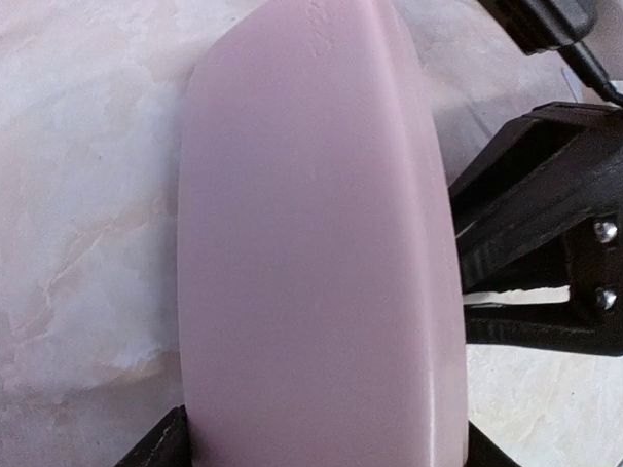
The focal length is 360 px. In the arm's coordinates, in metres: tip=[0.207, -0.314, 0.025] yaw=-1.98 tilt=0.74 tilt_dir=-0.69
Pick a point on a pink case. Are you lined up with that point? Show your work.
Pink case: pixel (323, 358)
Going straight down, the gripper lands at: (311, 426)
Gap right in the picture ≈ -0.005 m, after correcting for the viewing angle (in raw pixels, the point is right of the landing spot)
Gap up in the picture ≈ 0.022 m
Picture right, in the arm's axes = (cos(yaw), sin(yaw)) = (cos(-1.98), sin(-1.98)) = (-0.398, -0.917)
Picture up, in the arm's axes = (-sin(yaw), cos(yaw)) = (0.917, -0.398)
Move = gap right × picture right + gap up × picture up = -0.005 × (-0.398, -0.917) + 0.022 × (0.917, -0.398) = (0.022, -0.004) m
Target = tip + move = (0.207, -0.314) + (0.022, -0.004) = (0.229, -0.318) m
Distance to move = √(0.022² + (-0.004)²) = 0.022 m
Lined up (within 0.02 m)? 0.022 ≥ 0.02, so no
